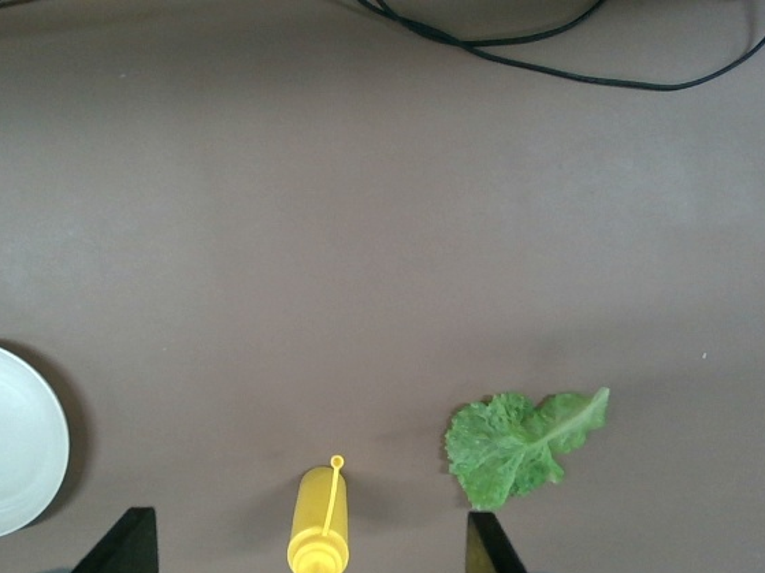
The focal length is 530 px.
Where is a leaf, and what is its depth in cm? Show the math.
Location: (504, 441)
Opposite edges: (450, 470), (607, 402)
Apparent size = sqrt((607 - 450)**2 + (470 - 402)**2) = 171 px
Real size ~ 16.8 cm
Distance from the camera = focal length * real size / apparent size = 530 * 16.8 / 171 = 52.1 cm
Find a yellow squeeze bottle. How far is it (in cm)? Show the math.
Location: (318, 540)
Opposite edges: (293, 525), (346, 525)
Apparent size = 346 - 293 = 53 px
Real size ~ 4.4 cm
Distance from the camera = focal length * real size / apparent size = 530 * 4.4 / 53 = 44.0 cm
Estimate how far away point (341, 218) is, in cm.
52.2
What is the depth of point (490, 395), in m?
0.546
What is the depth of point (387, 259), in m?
0.528
